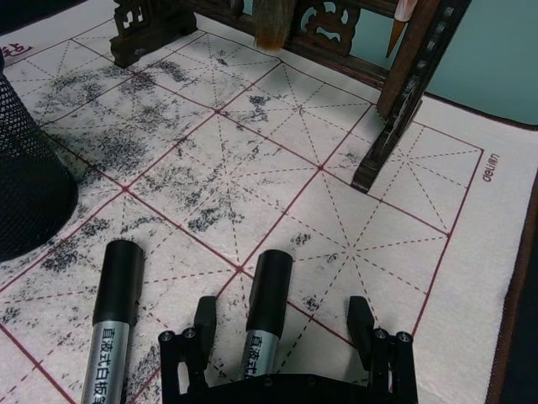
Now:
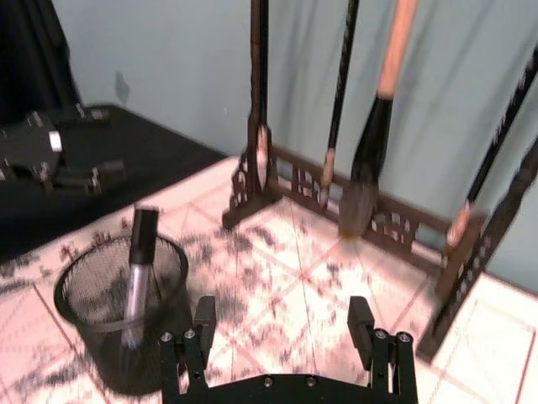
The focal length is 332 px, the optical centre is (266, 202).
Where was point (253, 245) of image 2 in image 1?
[156, 83]
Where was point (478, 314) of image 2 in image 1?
[425, 138]
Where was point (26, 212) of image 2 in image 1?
out of view
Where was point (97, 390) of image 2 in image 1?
out of view
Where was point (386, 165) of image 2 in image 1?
out of view
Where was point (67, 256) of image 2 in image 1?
out of view
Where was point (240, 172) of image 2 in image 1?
out of view
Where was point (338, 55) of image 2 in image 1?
out of view
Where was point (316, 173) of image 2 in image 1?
out of view
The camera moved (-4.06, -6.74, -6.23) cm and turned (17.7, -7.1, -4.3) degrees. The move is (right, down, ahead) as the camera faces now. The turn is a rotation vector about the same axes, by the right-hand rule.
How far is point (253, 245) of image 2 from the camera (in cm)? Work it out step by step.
In image 1: (156, 83)
Lens distortion: small
With the camera's turn undone = (156, 83) rotated by (-17.7, 7.1, 4.3) degrees = (210, 187)
Parallax in y = 187 - 245 = -58 px
Pixels from centre = 187 - 202 = -15 px
Depth = (focal length × move down - pixels from centre × move ahead) / parallax = (332 × (-6.74) - (-15) × (-6.23)) / (-58) = (-2237.68 - 93.45) / (-58) = -2331.13 / (-58) = 40.2 cm
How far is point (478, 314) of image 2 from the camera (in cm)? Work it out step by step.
In image 1: (425, 138)
Lens distortion: small
With the camera's turn undone = (425, 138) rotated by (-17.7, 7.1, 4.3) degrees = (479, 255)
Parallax in y = 255 - 314 = -59 px
Pixels from centre = 255 - 202 = 53 px
Depth = (focal length × move down - pixels from centre × move ahead) / parallax = (332 × (-6.74) - 53 × (-6.23)) / (-59) = (-2237.68 - (-330.19)) / (-59) = -1907.49 / (-59) = 32.3 cm
